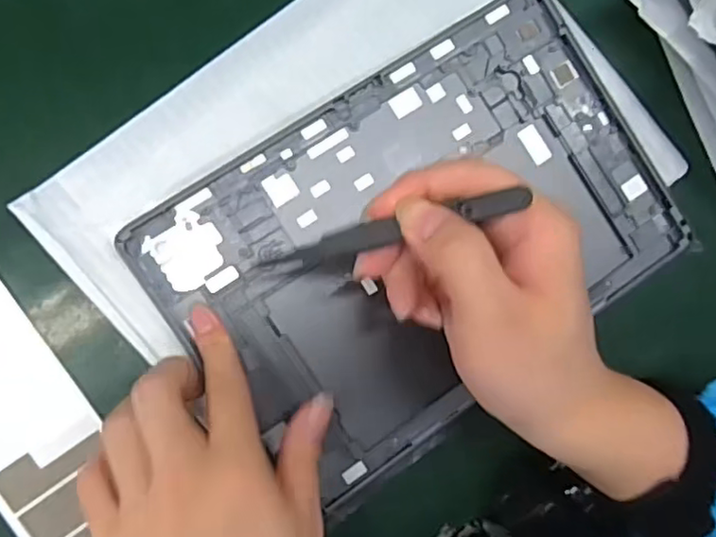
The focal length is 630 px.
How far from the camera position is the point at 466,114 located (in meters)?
0.33

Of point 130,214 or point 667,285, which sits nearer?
point 130,214

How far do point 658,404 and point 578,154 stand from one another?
0.14 m

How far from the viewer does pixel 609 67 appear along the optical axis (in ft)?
1.13

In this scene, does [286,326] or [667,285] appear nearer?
[286,326]

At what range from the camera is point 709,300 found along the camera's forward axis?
1.152 ft

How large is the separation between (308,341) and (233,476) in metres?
0.08

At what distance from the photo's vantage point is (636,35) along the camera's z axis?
35.1 centimetres

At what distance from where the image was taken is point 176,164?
0.31 meters

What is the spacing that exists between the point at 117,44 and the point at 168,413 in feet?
0.58

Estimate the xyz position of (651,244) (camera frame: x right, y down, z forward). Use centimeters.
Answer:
(16.1, -1.3, 34.4)

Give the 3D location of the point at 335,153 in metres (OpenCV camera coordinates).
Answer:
(-0.011, -0.058, 0.320)

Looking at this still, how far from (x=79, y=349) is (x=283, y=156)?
5.22 inches

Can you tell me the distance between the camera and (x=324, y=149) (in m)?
0.32

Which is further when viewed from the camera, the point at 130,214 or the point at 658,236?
the point at 658,236

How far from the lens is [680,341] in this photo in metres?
0.35

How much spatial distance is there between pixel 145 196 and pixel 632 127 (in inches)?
10.20

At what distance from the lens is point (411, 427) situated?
12.53 inches

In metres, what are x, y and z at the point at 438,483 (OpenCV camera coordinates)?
(0.042, 0.113, 0.332)

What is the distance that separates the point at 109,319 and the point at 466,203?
0.575 ft

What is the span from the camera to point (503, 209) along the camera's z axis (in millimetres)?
234
